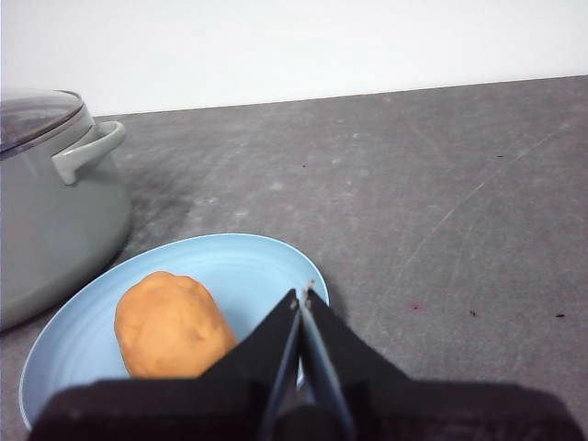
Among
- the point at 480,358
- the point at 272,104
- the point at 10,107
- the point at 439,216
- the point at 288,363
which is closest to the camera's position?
the point at 288,363

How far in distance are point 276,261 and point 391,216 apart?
0.413ft

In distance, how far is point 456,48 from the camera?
67.7cm

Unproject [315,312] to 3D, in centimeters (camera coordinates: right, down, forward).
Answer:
(0.4, 2.5, 11.0)

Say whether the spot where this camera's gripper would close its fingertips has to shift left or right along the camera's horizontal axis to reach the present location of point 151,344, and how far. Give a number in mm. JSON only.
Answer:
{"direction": "left", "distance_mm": 82}

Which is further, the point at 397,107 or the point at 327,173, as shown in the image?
the point at 397,107

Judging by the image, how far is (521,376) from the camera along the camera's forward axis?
237 mm

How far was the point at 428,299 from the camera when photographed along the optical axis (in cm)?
29.7

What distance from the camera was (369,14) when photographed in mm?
675

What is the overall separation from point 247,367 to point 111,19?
33.43 inches

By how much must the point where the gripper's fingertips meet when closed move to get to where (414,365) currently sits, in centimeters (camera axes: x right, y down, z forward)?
(6.9, 6.3, 12.0)

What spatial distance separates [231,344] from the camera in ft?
0.792

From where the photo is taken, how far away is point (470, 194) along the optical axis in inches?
16.00

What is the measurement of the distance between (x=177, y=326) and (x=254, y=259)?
12.4 cm

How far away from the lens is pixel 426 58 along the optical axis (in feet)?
2.280

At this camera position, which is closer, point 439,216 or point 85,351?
point 85,351

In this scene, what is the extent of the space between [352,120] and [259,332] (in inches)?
22.36

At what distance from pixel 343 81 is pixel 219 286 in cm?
52.8

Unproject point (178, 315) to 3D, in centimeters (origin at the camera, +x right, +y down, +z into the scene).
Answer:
(-7.0, 5.5, 23.7)

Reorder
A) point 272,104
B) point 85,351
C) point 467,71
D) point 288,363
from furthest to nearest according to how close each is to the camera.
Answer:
point 272,104 > point 467,71 > point 85,351 > point 288,363

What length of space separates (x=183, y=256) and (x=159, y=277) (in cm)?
9.0

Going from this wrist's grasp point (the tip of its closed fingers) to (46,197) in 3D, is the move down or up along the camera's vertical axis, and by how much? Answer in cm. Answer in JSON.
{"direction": "up", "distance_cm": 4.2}

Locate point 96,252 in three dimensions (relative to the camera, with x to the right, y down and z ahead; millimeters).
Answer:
(-173, 28, 351)

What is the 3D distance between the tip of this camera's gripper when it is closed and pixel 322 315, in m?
0.026

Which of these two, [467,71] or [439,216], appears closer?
[439,216]

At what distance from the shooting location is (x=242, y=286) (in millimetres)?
332

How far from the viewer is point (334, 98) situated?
0.742m
